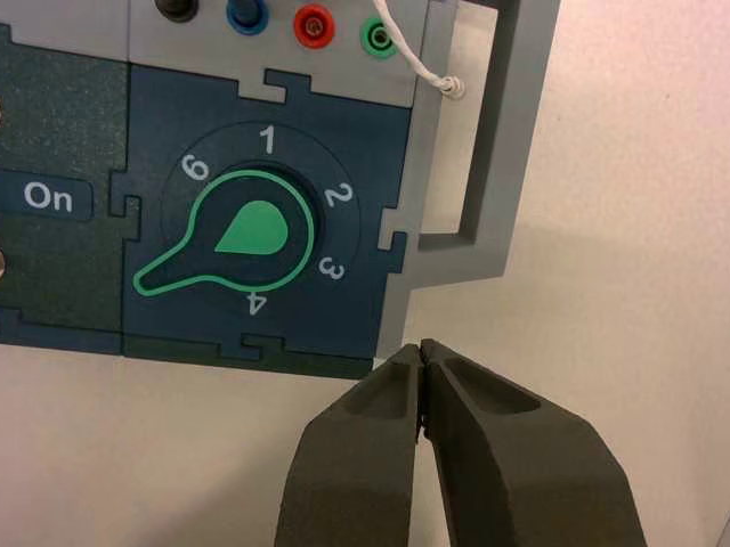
Estimate depth: the surface at (163, 499). In centimeters, please. Spell it out.

thirty-one centimetres

Tell me which of the surface at (65, 229) and the surface at (90, 424) is more distant from the lens.

the surface at (90, 424)

What's the length of the vector from the surface at (400, 497) to the surface at (90, 424) (centimeters)? Spell it out.

twenty-nine centimetres

Which one is less deep in the scene, the surface at (537, 337) or the surface at (29, 238)?

the surface at (29, 238)

Which one is closer up, the surface at (400, 497) or the surface at (86, 155)?

the surface at (400, 497)

